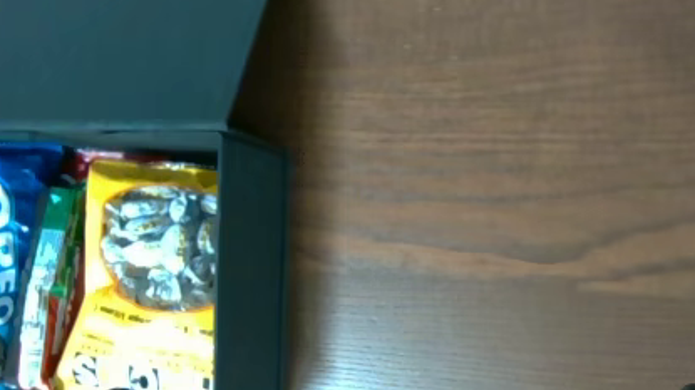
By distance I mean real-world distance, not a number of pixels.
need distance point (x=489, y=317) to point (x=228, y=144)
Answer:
17.6 cm
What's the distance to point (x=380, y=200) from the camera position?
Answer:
33.6 cm
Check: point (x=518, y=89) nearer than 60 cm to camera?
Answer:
yes
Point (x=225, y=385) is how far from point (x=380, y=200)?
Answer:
13.8 cm
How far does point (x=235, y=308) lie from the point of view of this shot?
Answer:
28.9 cm
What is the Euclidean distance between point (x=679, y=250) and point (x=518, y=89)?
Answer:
12.9 cm
